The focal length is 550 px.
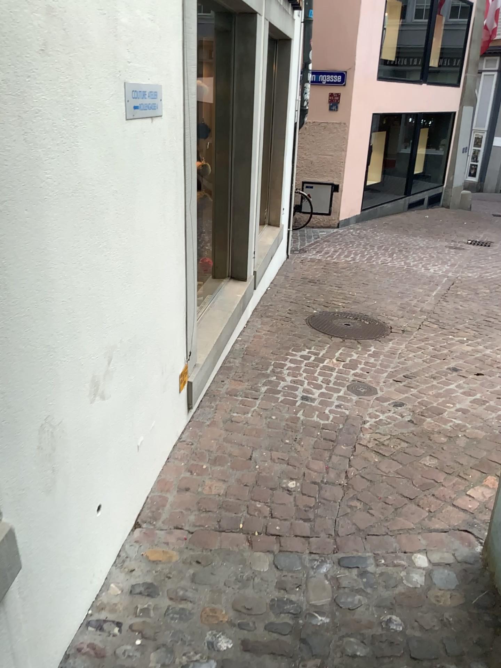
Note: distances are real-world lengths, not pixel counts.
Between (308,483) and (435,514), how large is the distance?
57 centimetres

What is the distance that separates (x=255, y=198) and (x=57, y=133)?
3137mm

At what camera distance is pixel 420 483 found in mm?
2590

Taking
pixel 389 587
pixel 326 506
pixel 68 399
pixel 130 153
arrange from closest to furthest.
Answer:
pixel 68 399 < pixel 130 153 < pixel 389 587 < pixel 326 506

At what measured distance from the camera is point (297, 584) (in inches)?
78.9

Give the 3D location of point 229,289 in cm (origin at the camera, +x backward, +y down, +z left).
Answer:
(-432, -29, 15)

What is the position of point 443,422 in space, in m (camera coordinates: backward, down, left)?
(-3.14, 0.54, -1.10)

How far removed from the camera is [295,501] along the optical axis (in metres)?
2.46

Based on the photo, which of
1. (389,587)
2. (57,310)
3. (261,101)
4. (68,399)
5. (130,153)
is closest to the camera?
(57,310)

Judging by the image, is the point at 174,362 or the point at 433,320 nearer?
the point at 174,362

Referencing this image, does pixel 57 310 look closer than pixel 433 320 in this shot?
Yes

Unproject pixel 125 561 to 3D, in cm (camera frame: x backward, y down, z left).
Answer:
(-205, 86, 46)

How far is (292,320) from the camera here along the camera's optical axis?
4.78 meters

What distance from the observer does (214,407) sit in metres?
3.20

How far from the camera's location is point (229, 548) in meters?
2.16

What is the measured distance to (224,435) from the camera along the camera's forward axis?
292cm

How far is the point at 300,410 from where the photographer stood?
327cm

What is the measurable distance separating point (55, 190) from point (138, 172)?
0.61 meters

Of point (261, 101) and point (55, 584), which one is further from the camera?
point (261, 101)

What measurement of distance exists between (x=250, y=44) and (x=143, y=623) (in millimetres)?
3633

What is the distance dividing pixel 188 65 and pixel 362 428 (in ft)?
6.67

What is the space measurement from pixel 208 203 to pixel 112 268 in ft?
9.04

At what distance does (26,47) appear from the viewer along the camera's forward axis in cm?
116
